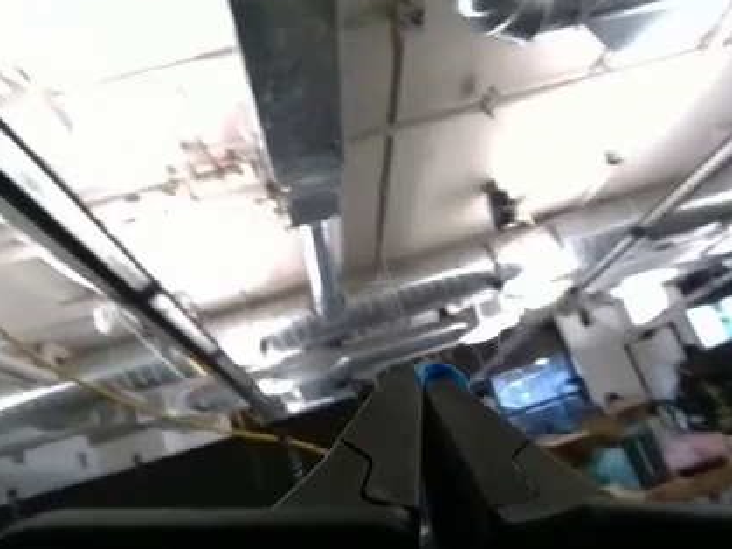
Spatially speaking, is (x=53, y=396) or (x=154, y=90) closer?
(x=154, y=90)

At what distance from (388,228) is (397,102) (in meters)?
1.412

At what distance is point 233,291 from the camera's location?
4.374m

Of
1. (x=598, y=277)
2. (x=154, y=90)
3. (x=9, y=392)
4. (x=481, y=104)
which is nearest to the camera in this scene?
(x=154, y=90)

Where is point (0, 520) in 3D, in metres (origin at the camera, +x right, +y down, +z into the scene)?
(-1.550, 1.041, 2.325)

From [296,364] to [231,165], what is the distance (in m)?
2.718

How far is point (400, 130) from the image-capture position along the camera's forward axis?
339.5cm

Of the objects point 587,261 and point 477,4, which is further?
point 587,261

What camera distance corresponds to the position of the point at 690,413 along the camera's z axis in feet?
12.676

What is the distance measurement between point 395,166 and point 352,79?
903 mm

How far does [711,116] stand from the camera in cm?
403.1

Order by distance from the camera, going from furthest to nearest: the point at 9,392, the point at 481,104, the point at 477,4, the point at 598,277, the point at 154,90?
1. the point at 598,277
2. the point at 9,392
3. the point at 481,104
4. the point at 154,90
5. the point at 477,4

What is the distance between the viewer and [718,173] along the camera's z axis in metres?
4.365

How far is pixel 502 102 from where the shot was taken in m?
3.414

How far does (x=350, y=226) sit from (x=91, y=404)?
2714 mm

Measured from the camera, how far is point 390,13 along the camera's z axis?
260.6cm

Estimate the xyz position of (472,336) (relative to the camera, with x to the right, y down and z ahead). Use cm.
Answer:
(104.1, 60.9, 551.8)

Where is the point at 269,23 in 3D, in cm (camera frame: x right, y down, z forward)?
(-32.0, -83.2, 188.8)

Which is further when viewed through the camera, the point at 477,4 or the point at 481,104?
the point at 481,104

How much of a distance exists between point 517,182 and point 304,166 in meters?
2.217

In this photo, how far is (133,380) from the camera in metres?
4.761

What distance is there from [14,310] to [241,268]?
149.3 centimetres

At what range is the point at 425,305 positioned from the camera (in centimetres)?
531.9
